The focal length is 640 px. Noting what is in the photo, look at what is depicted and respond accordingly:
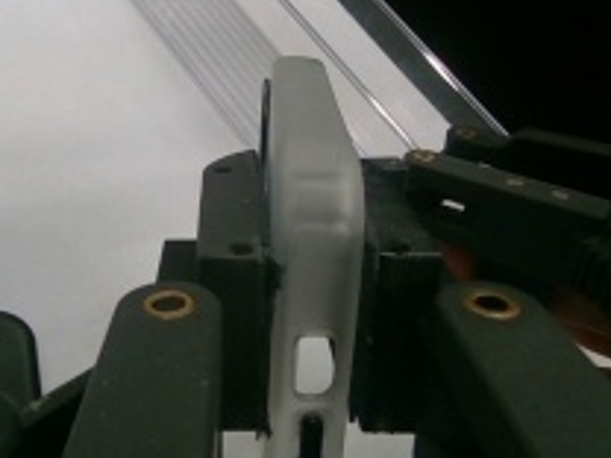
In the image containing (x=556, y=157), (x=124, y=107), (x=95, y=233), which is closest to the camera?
(x=556, y=157)

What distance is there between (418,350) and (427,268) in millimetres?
11

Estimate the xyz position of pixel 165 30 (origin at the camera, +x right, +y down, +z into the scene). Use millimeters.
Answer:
(-82, -117, 363)

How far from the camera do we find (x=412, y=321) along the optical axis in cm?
8.5

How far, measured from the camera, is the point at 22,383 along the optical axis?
186 mm

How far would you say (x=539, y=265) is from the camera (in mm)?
151

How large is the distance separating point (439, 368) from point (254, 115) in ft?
0.970

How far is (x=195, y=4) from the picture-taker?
1.300 feet

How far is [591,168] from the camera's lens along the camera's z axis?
175 millimetres

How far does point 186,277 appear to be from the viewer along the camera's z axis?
90mm

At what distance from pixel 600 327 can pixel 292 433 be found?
0.299ft

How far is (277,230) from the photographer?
0.287 ft

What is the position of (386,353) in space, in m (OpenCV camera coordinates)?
(0.010, 0.016, 0.087)

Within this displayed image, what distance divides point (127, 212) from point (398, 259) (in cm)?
20.5

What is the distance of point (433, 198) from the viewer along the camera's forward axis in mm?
165

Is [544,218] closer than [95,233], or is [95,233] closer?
[544,218]

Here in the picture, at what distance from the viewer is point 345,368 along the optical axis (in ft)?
0.298

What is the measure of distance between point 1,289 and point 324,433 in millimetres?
159

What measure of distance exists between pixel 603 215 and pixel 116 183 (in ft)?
0.639

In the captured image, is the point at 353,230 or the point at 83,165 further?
the point at 83,165

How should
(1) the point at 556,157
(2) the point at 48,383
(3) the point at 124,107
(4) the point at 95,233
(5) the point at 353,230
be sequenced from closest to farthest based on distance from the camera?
1. (5) the point at 353,230
2. (1) the point at 556,157
3. (2) the point at 48,383
4. (4) the point at 95,233
5. (3) the point at 124,107

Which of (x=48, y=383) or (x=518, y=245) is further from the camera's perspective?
(x=48, y=383)

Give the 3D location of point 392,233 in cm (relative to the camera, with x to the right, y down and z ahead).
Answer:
(1.1, 0.1, 8.9)
